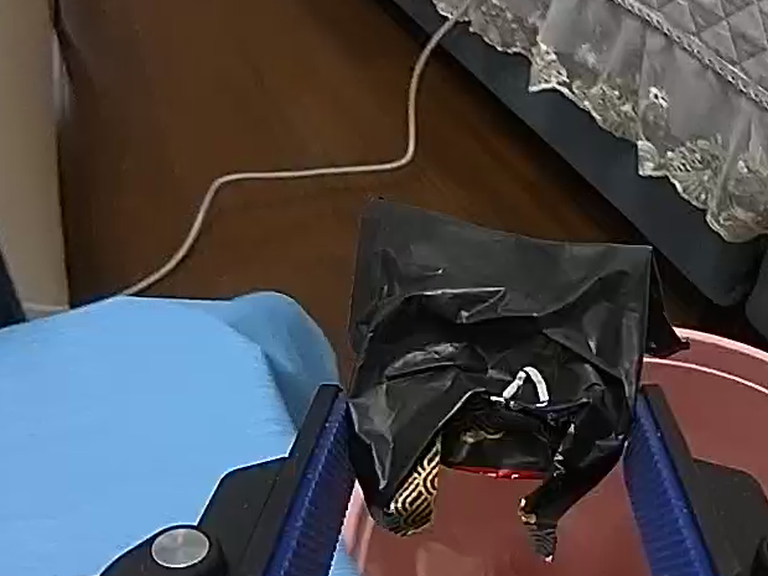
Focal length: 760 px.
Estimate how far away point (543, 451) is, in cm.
11.1
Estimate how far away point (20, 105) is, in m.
0.391
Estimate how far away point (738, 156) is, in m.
0.600
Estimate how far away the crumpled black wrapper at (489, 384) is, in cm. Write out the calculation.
Real size ≈ 4.4 cm
Endpoints: (354, 360), (632, 411)
Size in pixels = √((632 - 354)² + (411 - 360)²) = 283 px
Distance = focal length × real size / size in pixels = 760 × 4.4 / 283 = 11.8 cm
